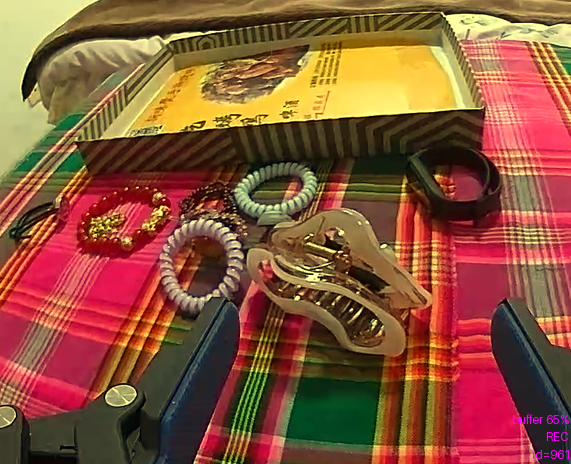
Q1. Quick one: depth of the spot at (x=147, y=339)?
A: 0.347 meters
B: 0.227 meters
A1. B

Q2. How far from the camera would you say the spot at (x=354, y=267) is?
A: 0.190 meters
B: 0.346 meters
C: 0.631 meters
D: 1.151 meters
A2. A

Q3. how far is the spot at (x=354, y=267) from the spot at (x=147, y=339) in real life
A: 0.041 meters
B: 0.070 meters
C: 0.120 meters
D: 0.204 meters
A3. C

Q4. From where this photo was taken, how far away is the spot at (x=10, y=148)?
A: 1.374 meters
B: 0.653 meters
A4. A

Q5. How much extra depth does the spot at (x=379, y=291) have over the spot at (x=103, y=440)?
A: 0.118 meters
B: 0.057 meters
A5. A

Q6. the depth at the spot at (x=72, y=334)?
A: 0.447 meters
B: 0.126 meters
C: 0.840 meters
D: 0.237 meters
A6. D

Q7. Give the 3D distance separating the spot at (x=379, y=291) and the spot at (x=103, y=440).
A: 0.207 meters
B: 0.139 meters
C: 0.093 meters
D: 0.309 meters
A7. B

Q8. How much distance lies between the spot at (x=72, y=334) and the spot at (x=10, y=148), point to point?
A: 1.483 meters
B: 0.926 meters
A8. A

